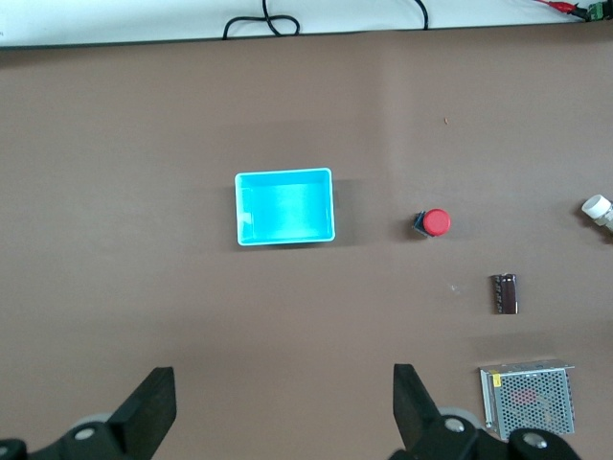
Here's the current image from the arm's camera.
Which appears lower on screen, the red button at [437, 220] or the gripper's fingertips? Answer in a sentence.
The gripper's fingertips are lower in the shot.
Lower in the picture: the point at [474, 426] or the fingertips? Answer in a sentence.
In the picture, the point at [474, 426] appears lower than the fingertips.
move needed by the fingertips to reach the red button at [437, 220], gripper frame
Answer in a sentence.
The three-part move needed to put the fingertips on the red button at [437, 220] is 19.2 cm right, 4.9 cm up and 37.0 cm forward.
